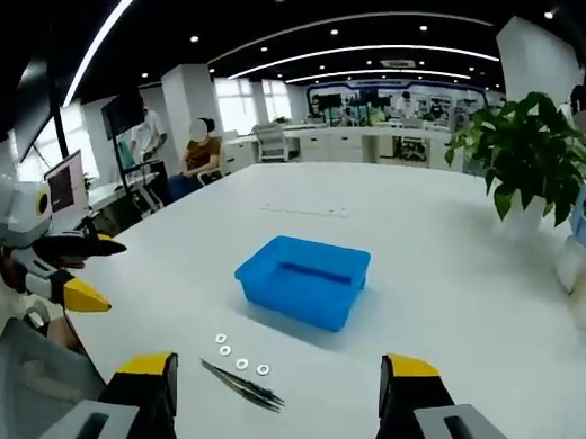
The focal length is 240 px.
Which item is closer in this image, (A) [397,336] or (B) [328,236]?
(A) [397,336]

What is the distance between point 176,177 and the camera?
211.2 centimetres

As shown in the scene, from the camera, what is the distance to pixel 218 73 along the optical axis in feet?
14.592

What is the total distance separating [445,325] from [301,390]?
8.05 inches

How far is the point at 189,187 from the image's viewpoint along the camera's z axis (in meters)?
2.137

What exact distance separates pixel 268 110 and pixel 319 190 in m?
5.506

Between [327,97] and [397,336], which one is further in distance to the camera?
[327,97]

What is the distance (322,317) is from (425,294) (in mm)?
168

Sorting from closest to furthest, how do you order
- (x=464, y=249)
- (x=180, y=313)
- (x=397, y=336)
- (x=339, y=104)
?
1. (x=397, y=336)
2. (x=180, y=313)
3. (x=464, y=249)
4. (x=339, y=104)

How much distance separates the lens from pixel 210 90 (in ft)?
12.917

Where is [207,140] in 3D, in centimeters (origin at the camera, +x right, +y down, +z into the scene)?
(-81.3, -78.8, 212.6)

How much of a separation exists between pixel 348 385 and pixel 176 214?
74.1 cm

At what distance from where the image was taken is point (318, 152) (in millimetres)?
2737

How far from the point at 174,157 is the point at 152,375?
16.226 ft

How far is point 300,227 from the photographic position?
543 mm

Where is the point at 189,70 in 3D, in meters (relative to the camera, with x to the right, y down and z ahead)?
(-1.812, -2.794, 3.439)

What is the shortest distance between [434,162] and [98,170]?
5104 millimetres

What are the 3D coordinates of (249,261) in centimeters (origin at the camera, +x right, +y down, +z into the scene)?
(-6.6, 6.4, 35.3)

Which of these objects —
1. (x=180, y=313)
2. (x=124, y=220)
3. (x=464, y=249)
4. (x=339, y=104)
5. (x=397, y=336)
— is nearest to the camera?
(x=397, y=336)

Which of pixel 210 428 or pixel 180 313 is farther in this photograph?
pixel 180 313

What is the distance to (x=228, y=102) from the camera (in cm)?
480.9

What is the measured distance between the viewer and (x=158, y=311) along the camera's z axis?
0.333 m

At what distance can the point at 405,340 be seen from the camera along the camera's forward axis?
0.798 ft
